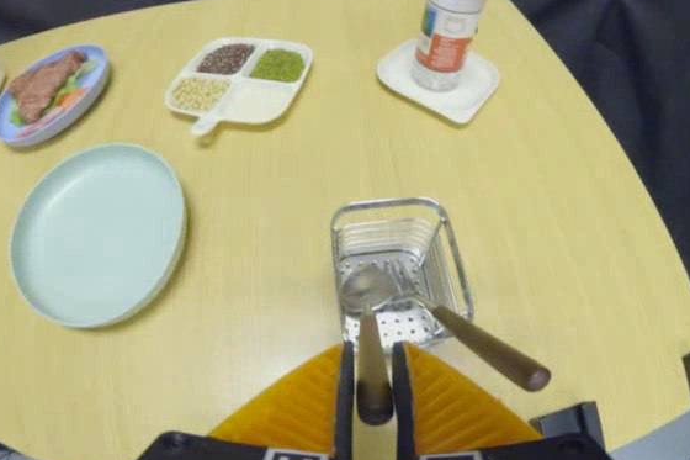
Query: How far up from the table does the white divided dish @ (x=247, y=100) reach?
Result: 18 mm
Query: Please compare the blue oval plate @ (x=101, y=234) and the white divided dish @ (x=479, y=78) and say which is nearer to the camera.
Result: The blue oval plate
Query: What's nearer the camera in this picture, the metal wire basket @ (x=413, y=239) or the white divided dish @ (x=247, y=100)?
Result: The metal wire basket
